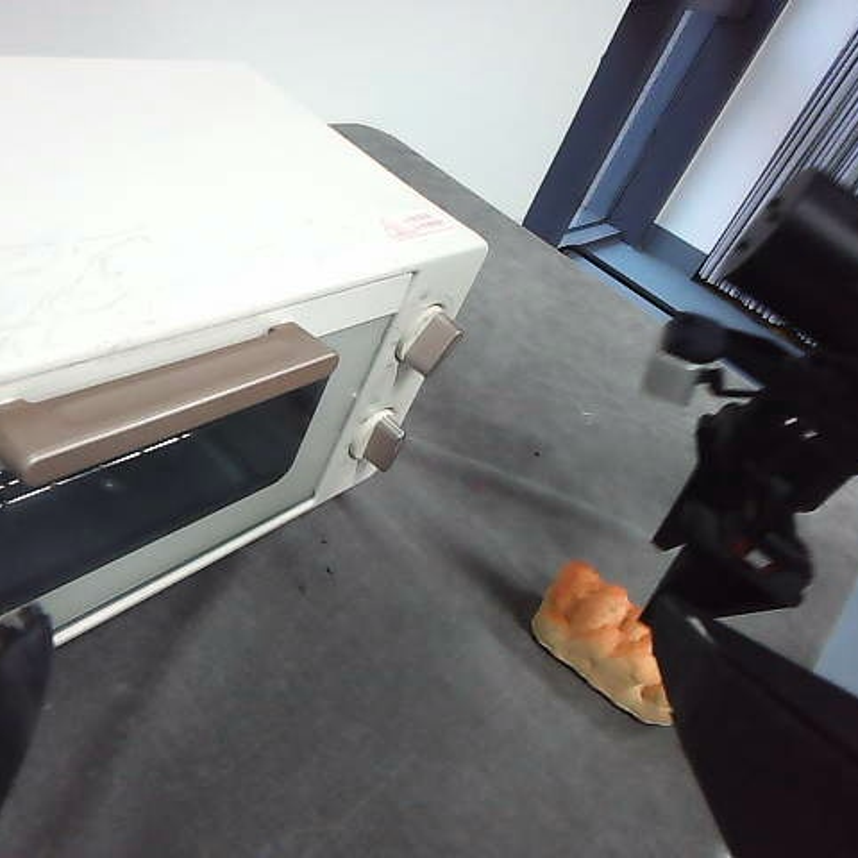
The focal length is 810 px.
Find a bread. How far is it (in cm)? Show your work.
Location: (585, 624)
Edge pixels: (588, 680), (638, 618)
Apparent size = √((638 - 588)² + (680 - 618)²) = 80 px
Actual size ≈ 4.8 cm
Depth = focal length · actual size / apparent size = 810 · 4.8 / 80 = 48.6 cm
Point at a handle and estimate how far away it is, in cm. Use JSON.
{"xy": [49, 438], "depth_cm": 23.6}
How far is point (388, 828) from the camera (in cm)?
38.6
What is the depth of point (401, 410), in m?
0.49
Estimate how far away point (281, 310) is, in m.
0.32
